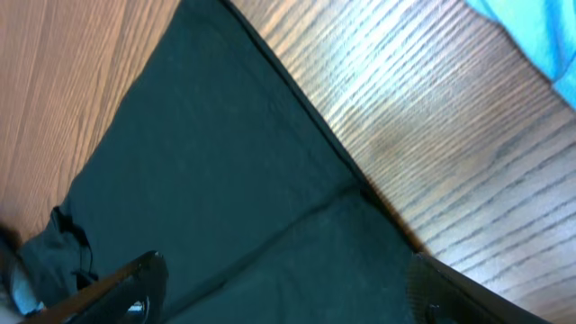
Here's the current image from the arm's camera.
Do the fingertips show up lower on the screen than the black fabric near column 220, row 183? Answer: yes
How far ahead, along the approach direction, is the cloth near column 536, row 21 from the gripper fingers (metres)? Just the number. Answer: 0.083
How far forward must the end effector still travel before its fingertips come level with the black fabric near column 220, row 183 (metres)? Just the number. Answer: 0.163
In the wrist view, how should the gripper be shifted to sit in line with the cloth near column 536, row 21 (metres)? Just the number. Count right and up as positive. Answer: [0.119, 0.074]
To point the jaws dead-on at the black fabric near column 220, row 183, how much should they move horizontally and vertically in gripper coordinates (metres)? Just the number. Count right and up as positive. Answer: [-0.060, -0.059]
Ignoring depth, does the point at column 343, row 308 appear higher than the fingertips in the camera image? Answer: no
